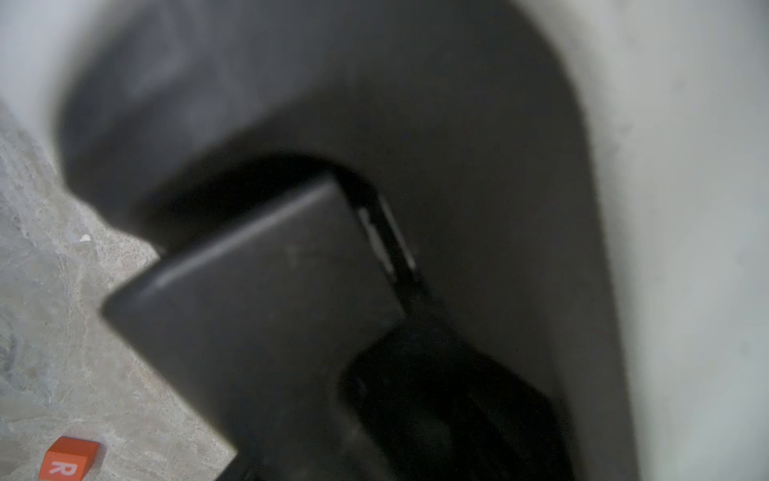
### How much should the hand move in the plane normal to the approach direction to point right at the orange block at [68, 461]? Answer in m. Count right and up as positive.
-0.270, -0.169

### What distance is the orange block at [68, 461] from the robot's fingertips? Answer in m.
0.326

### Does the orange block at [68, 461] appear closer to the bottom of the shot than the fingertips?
yes

